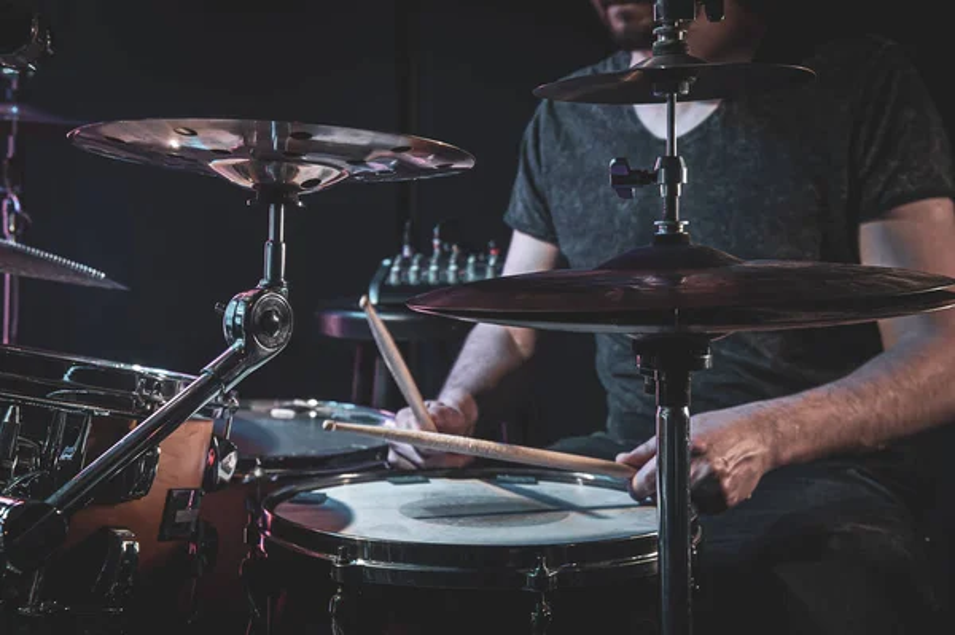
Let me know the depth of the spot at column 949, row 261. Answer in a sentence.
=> That's 170 cm.
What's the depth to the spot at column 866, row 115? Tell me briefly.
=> Looks like 181 cm.
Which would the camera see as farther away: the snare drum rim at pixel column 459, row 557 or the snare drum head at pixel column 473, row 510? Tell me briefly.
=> The snare drum head, I'd say.
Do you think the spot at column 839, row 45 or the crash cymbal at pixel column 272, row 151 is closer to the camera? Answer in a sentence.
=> The crash cymbal at pixel column 272, row 151 sits closer.
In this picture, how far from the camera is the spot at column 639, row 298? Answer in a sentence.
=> It's roughly 112 cm from the lens.
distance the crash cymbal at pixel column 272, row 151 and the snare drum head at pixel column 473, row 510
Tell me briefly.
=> Estimated: 40 cm.
